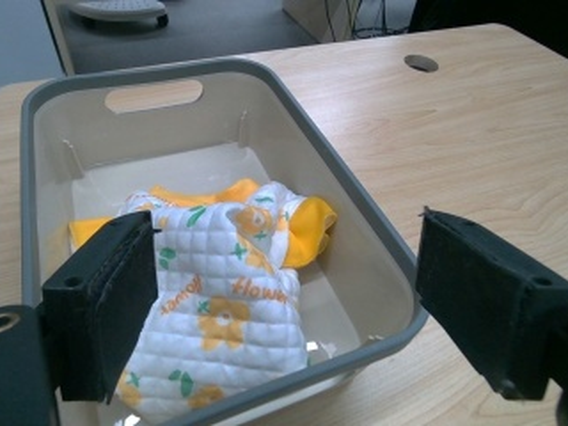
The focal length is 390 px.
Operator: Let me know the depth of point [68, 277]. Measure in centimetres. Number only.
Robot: 6.5
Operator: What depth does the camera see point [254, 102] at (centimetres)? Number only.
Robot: 34.9
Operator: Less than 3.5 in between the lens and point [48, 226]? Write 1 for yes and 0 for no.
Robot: 0
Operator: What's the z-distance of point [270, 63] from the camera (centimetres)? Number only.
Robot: 50.9
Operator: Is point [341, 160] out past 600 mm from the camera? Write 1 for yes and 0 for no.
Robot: 0
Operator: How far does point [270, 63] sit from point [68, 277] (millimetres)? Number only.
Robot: 492
